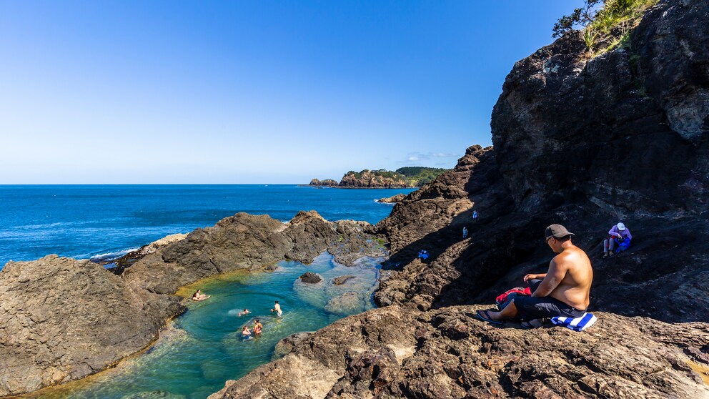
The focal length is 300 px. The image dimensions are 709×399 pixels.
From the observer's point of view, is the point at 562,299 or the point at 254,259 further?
the point at 254,259

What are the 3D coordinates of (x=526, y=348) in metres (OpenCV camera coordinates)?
(3.16, 2.74, 5.59)

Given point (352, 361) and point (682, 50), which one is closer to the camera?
point (352, 361)

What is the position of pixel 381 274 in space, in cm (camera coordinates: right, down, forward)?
(220, 613, 2498)

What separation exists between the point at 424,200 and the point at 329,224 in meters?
12.2

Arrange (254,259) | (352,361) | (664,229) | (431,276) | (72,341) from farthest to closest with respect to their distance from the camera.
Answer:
(254,259)
(431,276)
(72,341)
(664,229)
(352,361)

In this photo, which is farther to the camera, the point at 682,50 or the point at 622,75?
the point at 622,75

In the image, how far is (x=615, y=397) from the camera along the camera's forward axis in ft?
13.7

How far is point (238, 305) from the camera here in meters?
19.5

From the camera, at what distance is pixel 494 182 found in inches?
1367

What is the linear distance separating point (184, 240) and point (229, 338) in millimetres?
12860

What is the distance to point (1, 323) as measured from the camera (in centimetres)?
1202

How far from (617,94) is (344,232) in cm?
2894

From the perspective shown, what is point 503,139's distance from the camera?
24.8 metres

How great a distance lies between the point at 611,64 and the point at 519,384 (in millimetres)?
17120

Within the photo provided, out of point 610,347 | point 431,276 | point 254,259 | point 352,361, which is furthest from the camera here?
point 254,259

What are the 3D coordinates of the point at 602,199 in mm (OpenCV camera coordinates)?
(12240, 18, 15047)

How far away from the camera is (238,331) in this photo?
16.0m

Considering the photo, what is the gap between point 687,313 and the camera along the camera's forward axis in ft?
24.4

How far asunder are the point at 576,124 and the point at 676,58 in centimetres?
544

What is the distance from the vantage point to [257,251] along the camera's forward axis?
29188mm

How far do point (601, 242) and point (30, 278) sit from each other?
24.6 metres

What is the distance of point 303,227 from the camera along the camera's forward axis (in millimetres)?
35844
